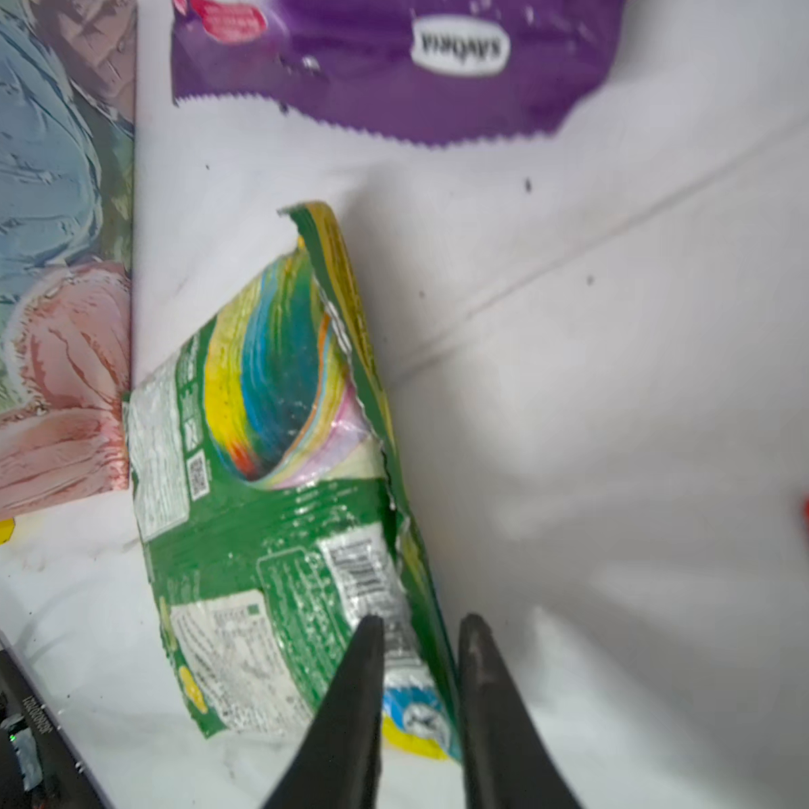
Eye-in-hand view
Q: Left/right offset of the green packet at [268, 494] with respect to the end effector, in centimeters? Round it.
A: Left by 4 cm
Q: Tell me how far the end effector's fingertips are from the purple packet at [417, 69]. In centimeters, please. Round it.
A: Approx. 11 cm
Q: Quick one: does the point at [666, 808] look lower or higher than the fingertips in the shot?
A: Lower
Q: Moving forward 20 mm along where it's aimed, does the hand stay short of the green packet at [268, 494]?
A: Yes
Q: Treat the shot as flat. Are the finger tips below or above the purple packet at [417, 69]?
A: Below
